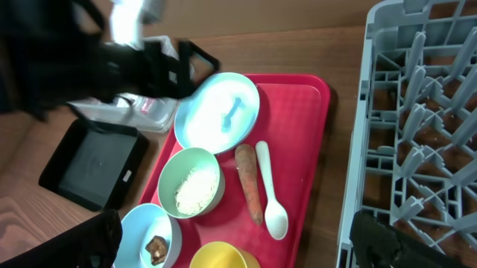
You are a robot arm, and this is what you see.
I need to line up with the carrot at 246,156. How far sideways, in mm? Right: 15 mm
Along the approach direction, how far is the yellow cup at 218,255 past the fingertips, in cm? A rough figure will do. 14 cm
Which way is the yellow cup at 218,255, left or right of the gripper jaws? Left
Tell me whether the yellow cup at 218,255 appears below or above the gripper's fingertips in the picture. Below
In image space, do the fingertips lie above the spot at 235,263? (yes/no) Yes
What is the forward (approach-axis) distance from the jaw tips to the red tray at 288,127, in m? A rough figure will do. 0.31 m
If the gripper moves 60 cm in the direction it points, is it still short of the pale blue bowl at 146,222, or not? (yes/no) No
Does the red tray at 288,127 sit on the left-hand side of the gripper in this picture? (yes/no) No
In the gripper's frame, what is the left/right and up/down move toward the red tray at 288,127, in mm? Right: 88 mm, then down: 91 mm
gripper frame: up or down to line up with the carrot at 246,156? Down
